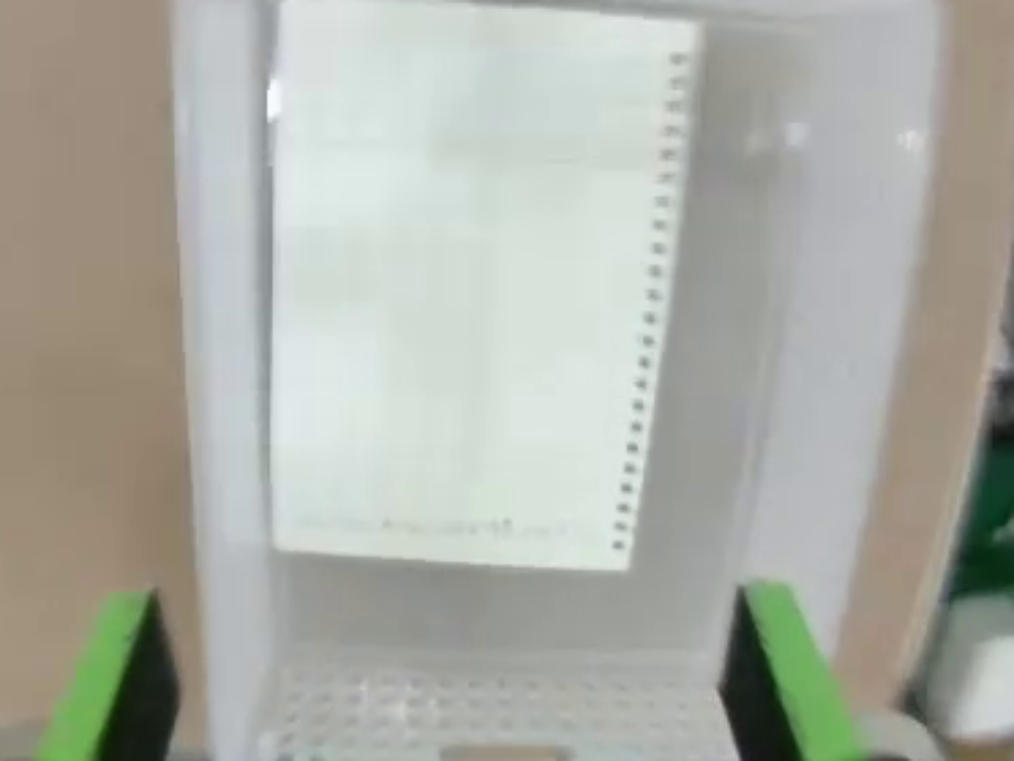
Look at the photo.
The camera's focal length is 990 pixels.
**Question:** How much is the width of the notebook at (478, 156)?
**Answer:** 5.5 inches

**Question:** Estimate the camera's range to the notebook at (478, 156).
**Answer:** 13.1 inches

